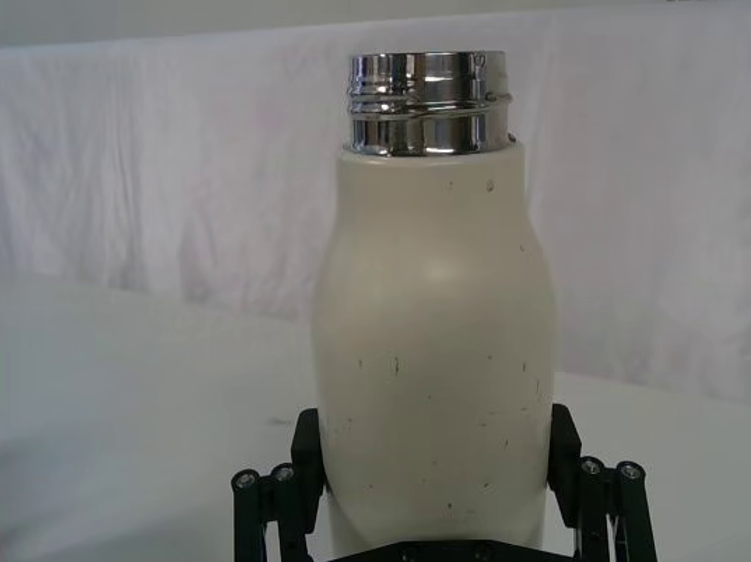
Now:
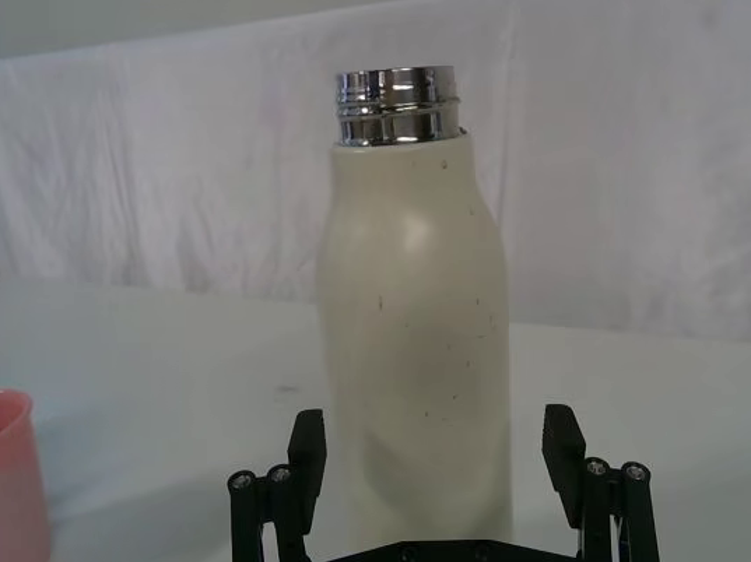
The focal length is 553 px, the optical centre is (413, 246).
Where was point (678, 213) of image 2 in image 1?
[712, 262]
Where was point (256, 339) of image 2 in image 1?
[248, 358]
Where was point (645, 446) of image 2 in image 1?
[670, 525]
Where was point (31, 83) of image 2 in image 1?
[47, 73]
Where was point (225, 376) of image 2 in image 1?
[210, 398]
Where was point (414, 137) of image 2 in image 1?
[449, 148]
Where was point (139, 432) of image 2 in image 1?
[107, 454]
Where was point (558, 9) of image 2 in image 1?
[598, 36]
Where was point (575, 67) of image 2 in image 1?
[612, 99]
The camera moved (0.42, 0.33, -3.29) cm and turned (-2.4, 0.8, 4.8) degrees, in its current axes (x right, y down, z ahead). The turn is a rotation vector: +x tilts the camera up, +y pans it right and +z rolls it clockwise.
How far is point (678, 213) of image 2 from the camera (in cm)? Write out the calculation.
In image 1: (712, 262)
Lens distortion: small
Without the rotation = (712, 262) rotated by (2.4, -0.8, -4.8) degrees = (702, 214)
Disparity in x = 702 - 678 = 24 px
Pixels from centre = 702 - 413 = 289 px
Depth = (focal length × move right - pixels from centre × move ahead) / disparity = (553 × 0.42 - 289 × (-3.29)) / 24 = (232.26 - (-950.81)) / 24 = 1183.07 / 24 = 49.3 cm
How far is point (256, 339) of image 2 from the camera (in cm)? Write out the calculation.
In image 1: (248, 358)
Lens distortion: small
Without the rotation = (248, 358) rotated by (2.4, -0.8, -4.8) degrees = (250, 348)
Disparity in y = 348 - 339 = 9 px, too small to triangulate
Depth ≈ 52.7 cm
